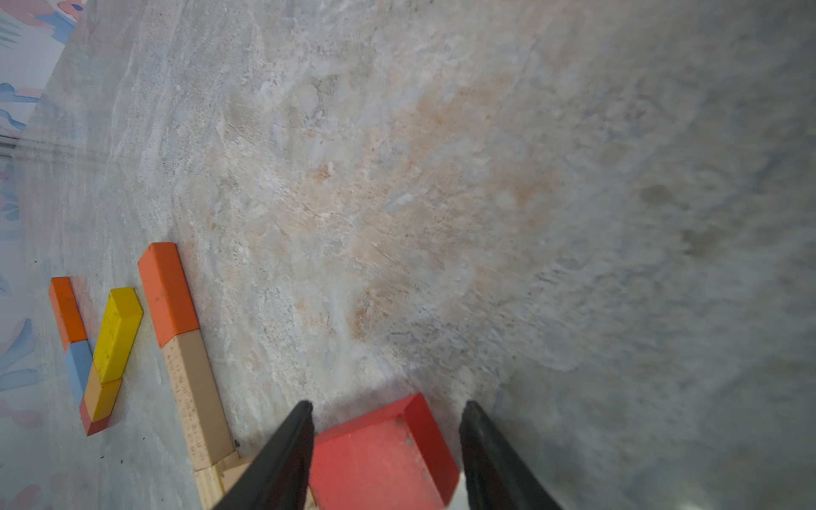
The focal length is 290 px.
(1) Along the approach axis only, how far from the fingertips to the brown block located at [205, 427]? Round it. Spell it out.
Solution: Four centimetres
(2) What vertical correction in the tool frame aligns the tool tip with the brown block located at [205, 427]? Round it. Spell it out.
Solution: Down: seven centimetres
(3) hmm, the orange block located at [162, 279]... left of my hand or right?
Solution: Left
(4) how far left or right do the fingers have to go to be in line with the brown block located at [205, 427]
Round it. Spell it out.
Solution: Left: eleven centimetres
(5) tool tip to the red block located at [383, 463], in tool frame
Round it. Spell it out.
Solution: Left: zero centimetres, then down: two centimetres, then back: zero centimetres
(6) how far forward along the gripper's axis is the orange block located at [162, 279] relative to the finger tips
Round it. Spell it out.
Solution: Nine centimetres
